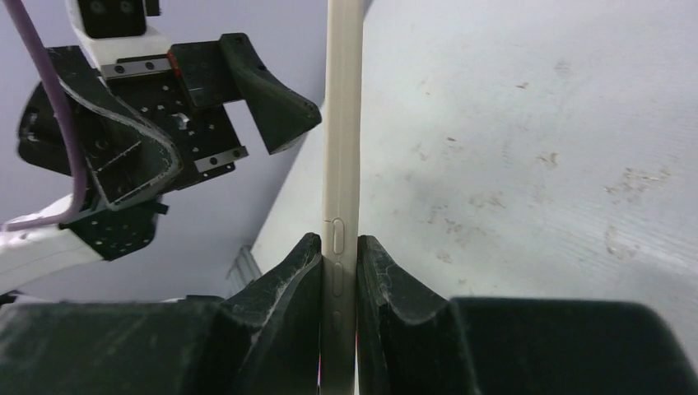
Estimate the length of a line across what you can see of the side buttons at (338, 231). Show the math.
Real size ≈ 1.1 cm
Edge pixels: (338, 218), (339, 253)
Apparent size = sqrt((339 - 338)^2 + (253 - 218)^2) = 35 px
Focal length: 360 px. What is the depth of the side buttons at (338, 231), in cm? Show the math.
Distance = focal length * real size / apparent size = 360 * 1.1 / 35 = 11.3 cm
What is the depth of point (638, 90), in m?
0.28
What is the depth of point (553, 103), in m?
0.33
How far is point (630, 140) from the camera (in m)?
0.27
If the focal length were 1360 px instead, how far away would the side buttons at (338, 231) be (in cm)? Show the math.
Distance = focal length * real size / apparent size = 1360 * 1.1 / 35 = 42.7 cm
